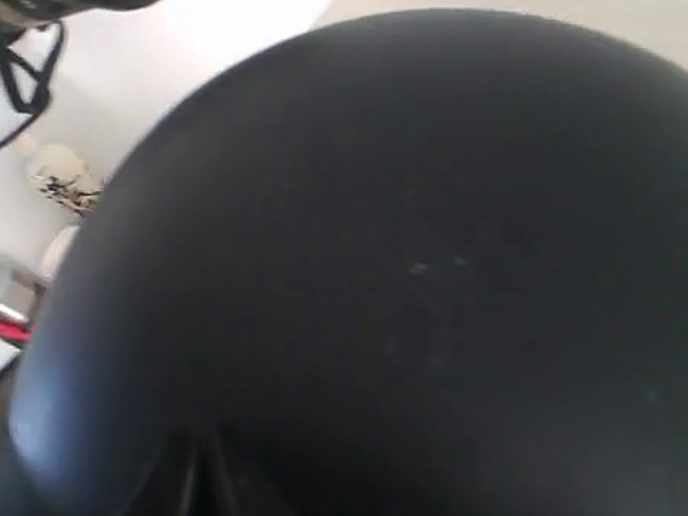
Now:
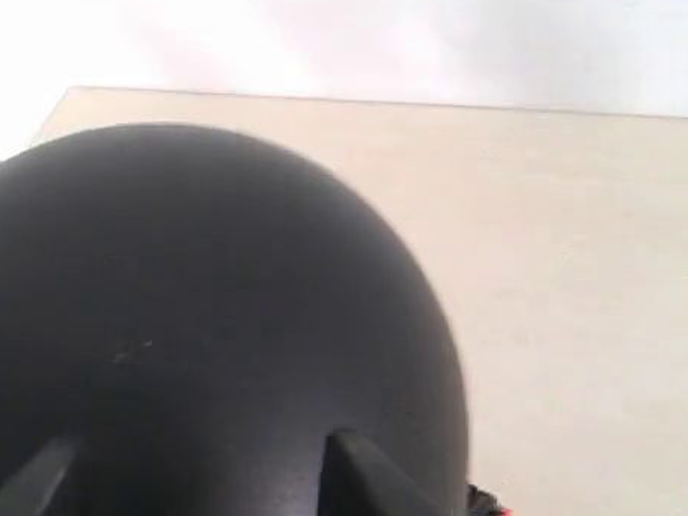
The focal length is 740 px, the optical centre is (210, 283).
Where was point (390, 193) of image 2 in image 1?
out of view
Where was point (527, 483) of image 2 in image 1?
out of view
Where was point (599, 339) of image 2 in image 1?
out of view
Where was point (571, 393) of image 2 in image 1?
out of view
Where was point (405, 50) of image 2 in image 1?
out of view
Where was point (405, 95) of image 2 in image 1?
out of view
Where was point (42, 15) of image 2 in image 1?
out of view
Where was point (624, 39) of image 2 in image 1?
out of view
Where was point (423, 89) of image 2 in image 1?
out of view
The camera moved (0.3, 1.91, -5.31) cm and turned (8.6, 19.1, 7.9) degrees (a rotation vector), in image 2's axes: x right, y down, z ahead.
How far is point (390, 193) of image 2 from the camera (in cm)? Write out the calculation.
In image 1: out of view, so can't triangulate
Depth by eye: about 69.4 cm
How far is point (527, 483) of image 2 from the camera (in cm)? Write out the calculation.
In image 1: out of view, so can't triangulate
Depth by eye: about 49.1 cm
